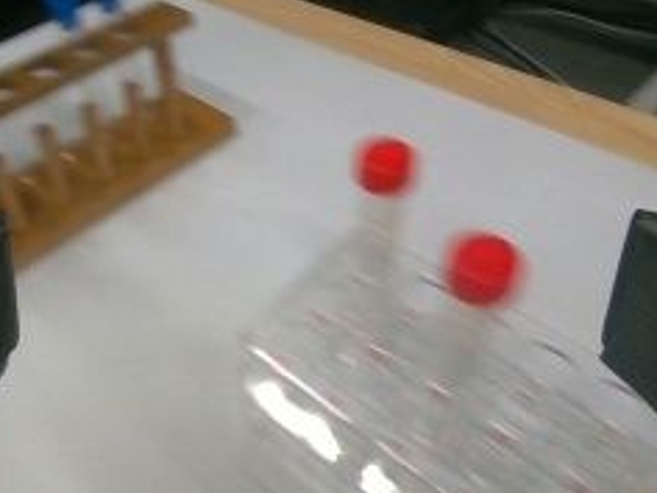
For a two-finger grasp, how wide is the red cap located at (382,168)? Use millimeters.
19
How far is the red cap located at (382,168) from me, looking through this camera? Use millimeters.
207
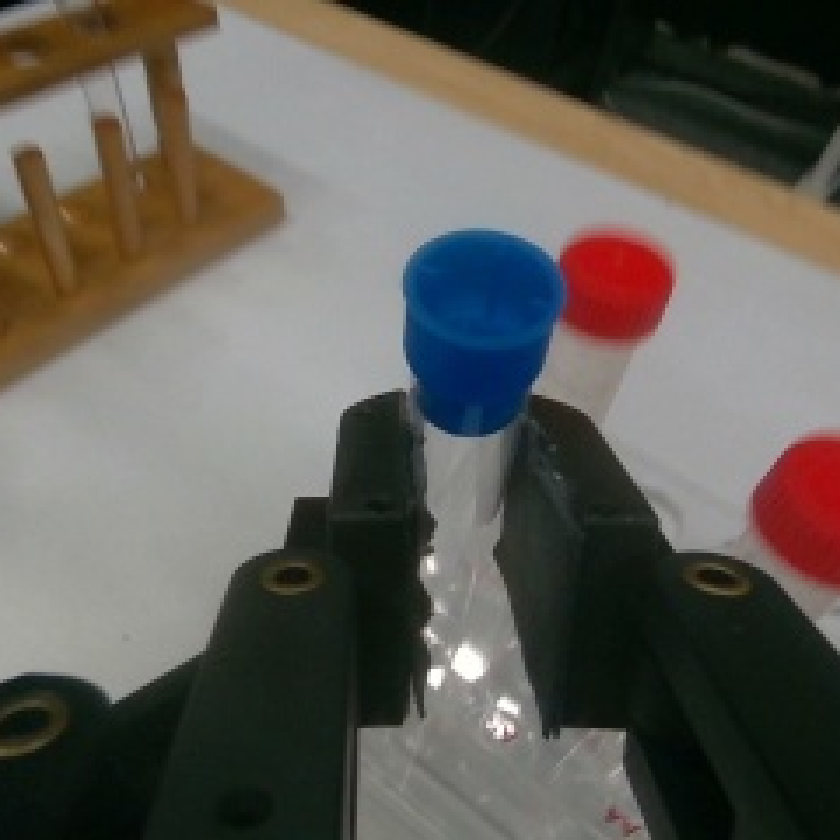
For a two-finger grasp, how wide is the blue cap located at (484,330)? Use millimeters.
12
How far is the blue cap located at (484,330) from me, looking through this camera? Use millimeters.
63
